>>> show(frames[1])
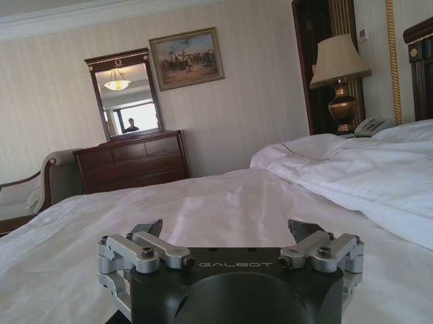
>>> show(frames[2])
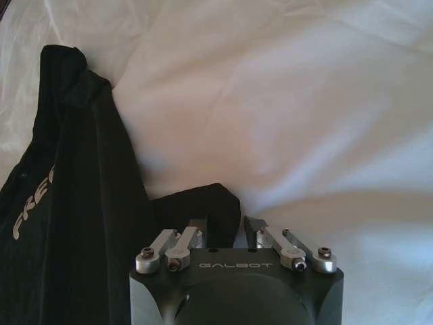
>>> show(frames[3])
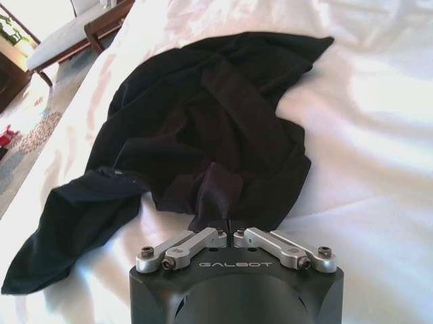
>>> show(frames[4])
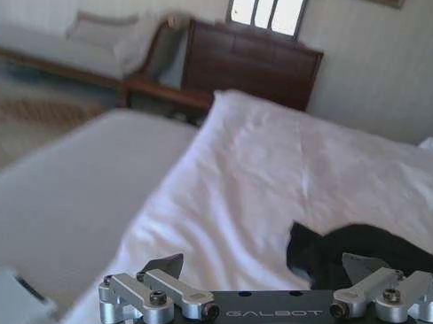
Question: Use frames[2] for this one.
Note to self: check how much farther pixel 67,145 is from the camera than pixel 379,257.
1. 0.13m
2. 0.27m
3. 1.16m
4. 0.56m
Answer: 2

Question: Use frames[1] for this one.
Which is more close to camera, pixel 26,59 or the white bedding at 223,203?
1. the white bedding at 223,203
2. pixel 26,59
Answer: 1

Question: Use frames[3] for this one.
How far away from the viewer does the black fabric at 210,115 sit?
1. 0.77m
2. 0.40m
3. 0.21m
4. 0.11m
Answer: 2

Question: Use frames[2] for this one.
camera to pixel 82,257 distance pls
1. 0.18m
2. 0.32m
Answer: 2

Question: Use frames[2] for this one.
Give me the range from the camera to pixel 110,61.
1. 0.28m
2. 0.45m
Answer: 2

